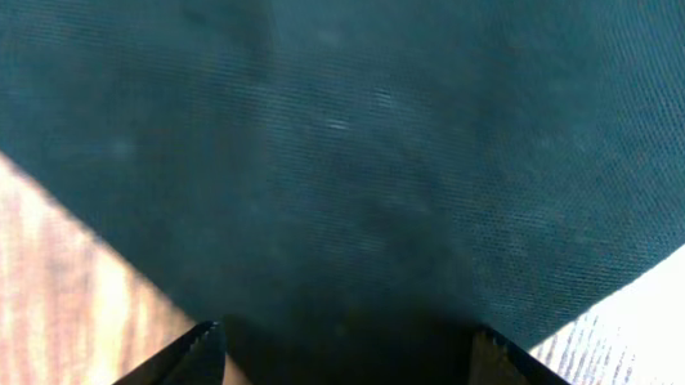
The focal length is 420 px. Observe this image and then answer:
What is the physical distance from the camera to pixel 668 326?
95 mm

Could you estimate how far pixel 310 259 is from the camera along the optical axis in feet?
0.333

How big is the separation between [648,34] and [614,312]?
6.2 cm

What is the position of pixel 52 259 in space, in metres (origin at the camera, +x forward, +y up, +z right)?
(0.109, -0.017, -0.076)

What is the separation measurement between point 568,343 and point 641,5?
0.249 ft

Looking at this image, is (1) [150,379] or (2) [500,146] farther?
(2) [500,146]

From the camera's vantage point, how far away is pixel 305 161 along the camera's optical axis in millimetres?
97

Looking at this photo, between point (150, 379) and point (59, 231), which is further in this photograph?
point (59, 231)

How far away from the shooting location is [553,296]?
0.315 ft

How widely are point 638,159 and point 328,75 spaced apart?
7.0cm

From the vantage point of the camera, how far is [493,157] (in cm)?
9.3

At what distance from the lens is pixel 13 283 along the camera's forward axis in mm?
112

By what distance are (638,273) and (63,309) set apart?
144 mm

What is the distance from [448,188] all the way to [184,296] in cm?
7.1

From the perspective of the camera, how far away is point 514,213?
0.094m

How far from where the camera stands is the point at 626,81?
0.086m

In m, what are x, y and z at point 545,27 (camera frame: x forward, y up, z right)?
(0.086, 0.034, 0.042)

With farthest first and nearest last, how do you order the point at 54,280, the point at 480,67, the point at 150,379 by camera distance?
the point at 54,280, the point at 480,67, the point at 150,379

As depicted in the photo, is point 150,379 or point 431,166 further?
point 431,166

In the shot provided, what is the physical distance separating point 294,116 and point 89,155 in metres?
0.052

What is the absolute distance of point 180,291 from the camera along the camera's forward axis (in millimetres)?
107

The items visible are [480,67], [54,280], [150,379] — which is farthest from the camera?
[54,280]

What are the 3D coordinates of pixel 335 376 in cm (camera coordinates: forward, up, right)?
(10.7, -4.7, -0.2)
